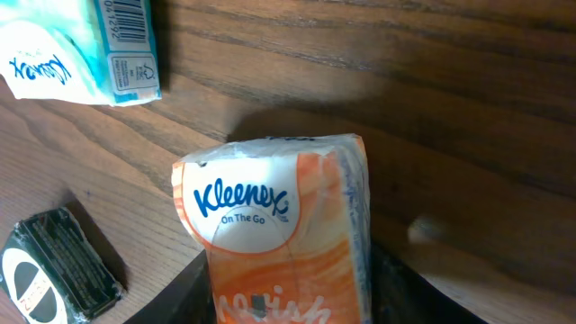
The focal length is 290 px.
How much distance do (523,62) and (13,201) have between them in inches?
10.57

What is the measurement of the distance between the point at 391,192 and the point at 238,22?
0.237ft

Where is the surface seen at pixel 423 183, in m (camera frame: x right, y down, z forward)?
(0.040, 0.006, 0.084)

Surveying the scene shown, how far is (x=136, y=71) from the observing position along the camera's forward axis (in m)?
0.10

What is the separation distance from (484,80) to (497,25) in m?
0.01

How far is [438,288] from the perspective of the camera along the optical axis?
90 millimetres

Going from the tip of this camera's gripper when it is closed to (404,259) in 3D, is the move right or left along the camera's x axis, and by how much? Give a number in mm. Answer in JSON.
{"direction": "right", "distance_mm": 38}

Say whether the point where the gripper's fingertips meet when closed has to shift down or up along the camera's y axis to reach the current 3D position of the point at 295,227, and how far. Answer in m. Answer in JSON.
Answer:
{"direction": "up", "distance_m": 0.019}

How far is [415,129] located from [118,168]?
0.13 metres

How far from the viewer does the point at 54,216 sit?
15.6 cm

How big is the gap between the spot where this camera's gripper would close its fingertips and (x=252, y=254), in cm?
2.6

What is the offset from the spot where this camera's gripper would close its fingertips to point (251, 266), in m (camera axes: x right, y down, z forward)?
(-0.008, -0.008, -0.021)

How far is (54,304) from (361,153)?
0.18 m

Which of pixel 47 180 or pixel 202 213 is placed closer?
pixel 202 213

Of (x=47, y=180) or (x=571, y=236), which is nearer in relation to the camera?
(x=571, y=236)

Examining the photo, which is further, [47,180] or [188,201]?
[47,180]

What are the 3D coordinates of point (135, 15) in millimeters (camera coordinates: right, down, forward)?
(-49, -48, 95)

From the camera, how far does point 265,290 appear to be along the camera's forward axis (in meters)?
0.07

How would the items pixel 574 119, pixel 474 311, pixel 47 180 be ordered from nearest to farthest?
pixel 574 119
pixel 474 311
pixel 47 180

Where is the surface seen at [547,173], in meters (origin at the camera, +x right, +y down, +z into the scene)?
(0.065, 0.003, 0.071)

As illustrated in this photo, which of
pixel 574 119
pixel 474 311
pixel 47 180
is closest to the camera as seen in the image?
pixel 574 119

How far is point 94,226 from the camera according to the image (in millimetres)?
158

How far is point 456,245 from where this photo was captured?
84 mm

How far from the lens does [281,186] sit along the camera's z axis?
2.70 inches

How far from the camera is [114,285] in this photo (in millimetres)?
157

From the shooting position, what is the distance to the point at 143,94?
0.10 m
